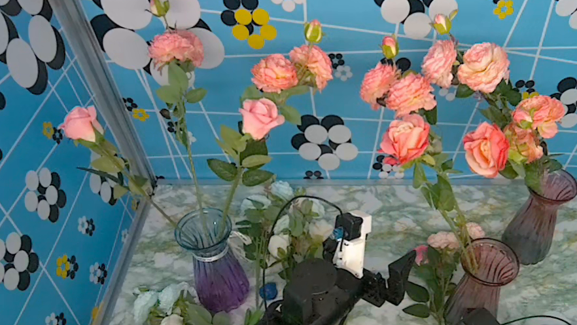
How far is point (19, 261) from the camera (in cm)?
79.4
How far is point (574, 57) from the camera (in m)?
1.00
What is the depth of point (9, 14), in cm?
76.9
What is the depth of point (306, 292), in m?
0.59
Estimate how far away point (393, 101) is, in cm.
72.4
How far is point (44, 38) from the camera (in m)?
0.87
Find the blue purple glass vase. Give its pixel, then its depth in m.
(205, 232), 0.906 m
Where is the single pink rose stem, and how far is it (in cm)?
(486, 145), 68.6 cm
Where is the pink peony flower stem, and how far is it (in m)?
(484, 65), 0.739 m
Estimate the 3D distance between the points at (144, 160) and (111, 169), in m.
0.48
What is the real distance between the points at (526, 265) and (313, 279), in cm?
63.2
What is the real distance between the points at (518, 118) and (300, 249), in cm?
53.7
